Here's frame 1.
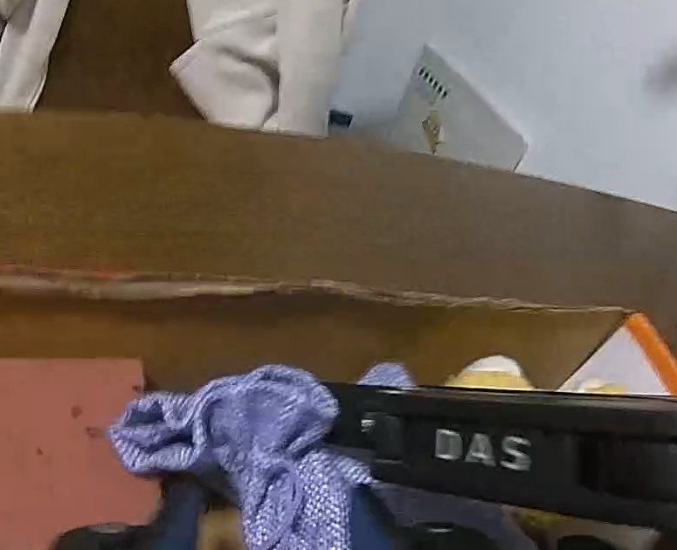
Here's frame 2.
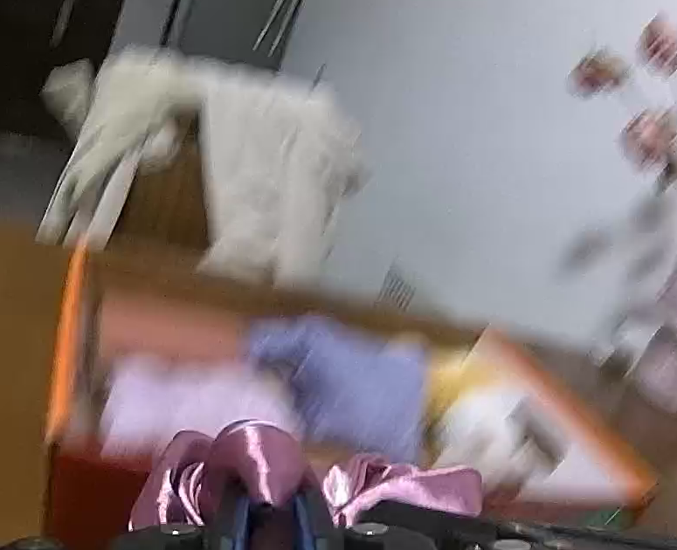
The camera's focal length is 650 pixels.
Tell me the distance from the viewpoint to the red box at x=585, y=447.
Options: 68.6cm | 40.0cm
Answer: 40.0cm
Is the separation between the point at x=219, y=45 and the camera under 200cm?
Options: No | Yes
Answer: No
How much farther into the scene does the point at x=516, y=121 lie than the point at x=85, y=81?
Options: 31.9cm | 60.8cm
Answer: 31.9cm
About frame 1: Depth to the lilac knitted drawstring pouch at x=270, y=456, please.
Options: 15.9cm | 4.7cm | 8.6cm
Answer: 15.9cm
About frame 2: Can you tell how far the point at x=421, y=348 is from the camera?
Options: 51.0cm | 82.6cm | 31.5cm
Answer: 51.0cm
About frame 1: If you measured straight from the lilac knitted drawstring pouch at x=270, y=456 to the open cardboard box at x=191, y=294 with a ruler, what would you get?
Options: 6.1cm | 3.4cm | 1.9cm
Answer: 6.1cm
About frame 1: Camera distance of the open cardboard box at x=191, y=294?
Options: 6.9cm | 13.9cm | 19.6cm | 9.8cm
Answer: 19.6cm
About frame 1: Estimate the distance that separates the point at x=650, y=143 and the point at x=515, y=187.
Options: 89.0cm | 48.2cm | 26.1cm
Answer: 48.2cm
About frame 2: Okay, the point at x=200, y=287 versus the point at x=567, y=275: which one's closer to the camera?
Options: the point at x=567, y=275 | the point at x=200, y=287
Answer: the point at x=200, y=287
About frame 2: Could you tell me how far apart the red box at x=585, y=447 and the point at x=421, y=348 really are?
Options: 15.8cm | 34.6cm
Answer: 15.8cm
